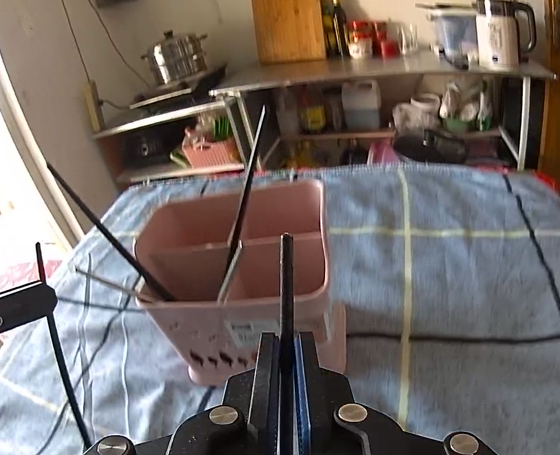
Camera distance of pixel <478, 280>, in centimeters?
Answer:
about 32.5 cm
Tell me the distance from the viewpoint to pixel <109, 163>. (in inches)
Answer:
about 61.6 in
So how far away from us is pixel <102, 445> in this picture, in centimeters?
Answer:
about 6.2 cm
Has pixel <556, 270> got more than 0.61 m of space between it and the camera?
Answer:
nope
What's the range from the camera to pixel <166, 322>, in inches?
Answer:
about 10.2 in
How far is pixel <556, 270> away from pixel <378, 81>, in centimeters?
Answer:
about 133.6 cm
